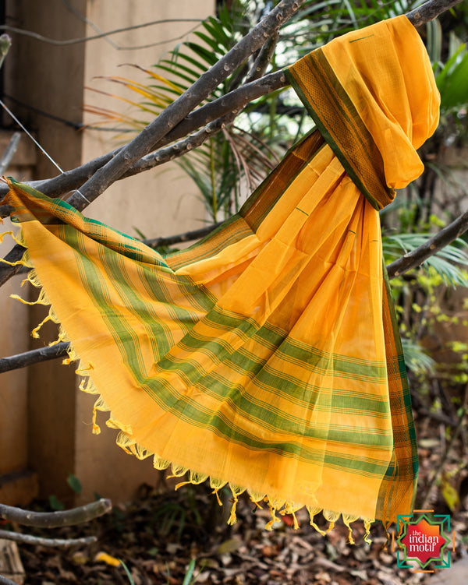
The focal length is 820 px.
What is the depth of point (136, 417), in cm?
149.1
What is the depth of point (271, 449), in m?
1.534
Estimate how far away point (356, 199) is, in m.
1.678
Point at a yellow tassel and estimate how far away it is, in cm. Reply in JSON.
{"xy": [37, 301], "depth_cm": 146.0}
